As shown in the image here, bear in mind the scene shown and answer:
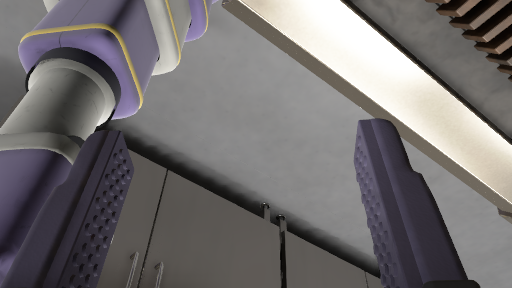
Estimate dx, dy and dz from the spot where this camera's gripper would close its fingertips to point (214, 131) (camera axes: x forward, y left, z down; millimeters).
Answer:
(1653, 169, -53)

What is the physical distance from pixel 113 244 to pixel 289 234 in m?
0.874

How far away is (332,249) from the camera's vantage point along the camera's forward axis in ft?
7.575

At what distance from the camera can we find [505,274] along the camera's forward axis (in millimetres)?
2431

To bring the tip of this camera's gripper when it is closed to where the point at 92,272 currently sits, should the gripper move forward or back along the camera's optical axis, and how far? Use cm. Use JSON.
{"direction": "back", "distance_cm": 2.7}

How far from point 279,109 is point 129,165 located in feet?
5.188

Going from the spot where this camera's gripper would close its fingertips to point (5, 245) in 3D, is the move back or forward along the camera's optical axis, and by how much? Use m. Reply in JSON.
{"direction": "forward", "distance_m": 0.176}

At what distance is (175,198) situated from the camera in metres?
1.656

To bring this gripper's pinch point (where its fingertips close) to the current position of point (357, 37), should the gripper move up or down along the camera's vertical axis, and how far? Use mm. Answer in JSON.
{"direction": "up", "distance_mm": 125}

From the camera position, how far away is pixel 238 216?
182.2 cm

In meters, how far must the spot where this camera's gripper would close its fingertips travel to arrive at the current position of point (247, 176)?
1.830

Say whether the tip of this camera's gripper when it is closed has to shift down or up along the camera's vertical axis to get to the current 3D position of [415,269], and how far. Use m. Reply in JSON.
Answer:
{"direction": "down", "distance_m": 0.024}

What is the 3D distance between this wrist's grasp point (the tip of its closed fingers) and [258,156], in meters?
1.742

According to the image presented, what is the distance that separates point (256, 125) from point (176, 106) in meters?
0.332

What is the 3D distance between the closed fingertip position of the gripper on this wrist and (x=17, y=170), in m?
0.303

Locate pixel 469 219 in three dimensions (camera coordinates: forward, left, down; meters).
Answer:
(2.120, -1.060, 0.375)

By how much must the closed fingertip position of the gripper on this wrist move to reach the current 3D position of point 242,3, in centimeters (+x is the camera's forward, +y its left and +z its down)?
(34.5, 1.0, -15.7)

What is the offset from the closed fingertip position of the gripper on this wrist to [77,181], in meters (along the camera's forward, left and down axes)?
(-0.021, 0.041, 0.009)

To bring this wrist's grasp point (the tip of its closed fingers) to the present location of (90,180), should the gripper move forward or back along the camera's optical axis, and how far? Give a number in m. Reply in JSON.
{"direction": "back", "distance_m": 0.020}

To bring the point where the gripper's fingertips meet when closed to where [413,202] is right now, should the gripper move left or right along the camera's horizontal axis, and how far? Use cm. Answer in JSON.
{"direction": "right", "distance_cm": 4.0}
